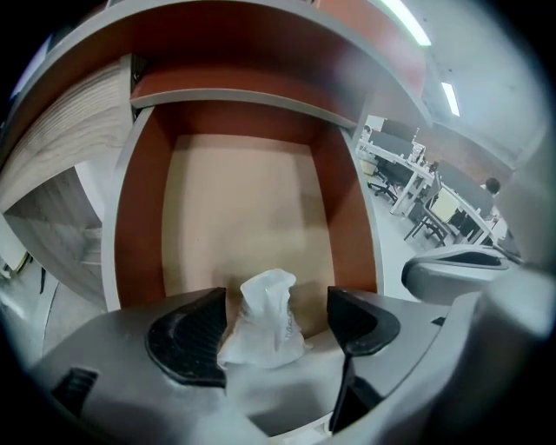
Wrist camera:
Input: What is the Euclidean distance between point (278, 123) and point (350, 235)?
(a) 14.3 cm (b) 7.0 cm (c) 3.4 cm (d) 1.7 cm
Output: (a) 14.3 cm
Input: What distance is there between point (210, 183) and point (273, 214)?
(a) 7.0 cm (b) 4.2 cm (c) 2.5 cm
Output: (a) 7.0 cm
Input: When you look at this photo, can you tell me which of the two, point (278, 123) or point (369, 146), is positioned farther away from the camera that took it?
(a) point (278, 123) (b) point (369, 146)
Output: (b) point (369, 146)
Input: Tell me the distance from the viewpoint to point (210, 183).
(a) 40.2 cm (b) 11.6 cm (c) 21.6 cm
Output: (b) 11.6 cm
